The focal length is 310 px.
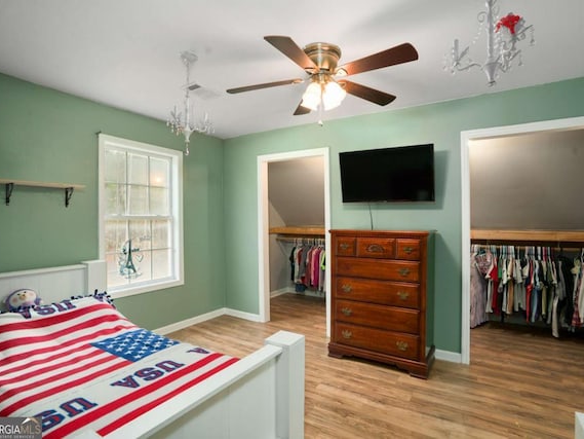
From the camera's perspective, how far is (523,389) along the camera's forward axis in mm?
2346

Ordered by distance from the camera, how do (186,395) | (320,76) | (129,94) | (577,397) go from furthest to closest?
1. (129,94)
2. (577,397)
3. (320,76)
4. (186,395)

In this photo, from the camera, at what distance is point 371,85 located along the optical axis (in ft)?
8.35

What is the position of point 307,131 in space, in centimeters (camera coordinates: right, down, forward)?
(18, -102, 364)

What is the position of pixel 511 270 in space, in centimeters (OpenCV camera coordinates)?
(246, 57, 340)

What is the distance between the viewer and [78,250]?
2918 millimetres

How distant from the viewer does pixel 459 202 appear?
9.19 feet

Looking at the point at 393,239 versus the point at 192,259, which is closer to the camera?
the point at 393,239

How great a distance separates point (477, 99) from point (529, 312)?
7.89 feet

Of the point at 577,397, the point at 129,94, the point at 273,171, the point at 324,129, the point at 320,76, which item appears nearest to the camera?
the point at 320,76

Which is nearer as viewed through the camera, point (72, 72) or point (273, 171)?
point (72, 72)

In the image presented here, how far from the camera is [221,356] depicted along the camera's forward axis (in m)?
1.86

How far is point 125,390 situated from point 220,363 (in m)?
0.46

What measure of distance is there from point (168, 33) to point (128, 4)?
27 cm

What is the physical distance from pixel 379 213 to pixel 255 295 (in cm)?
194

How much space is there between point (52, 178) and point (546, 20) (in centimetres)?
366

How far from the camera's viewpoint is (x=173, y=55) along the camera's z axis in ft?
6.94

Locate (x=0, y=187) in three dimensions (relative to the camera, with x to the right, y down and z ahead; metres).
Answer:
(-2.21, -0.24, 2.49)

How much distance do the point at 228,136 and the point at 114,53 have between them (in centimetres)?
211

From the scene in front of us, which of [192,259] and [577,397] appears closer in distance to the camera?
[577,397]

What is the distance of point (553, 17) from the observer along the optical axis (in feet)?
5.32

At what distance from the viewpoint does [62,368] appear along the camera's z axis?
173 centimetres

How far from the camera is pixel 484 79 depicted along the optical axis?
2.38m
